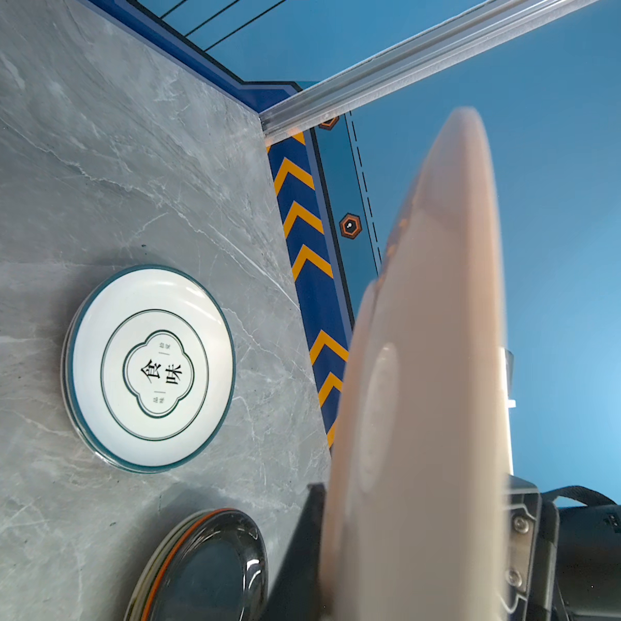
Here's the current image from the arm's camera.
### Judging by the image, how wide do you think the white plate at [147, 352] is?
6.8 inches.

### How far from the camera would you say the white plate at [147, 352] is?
13.0 inches.

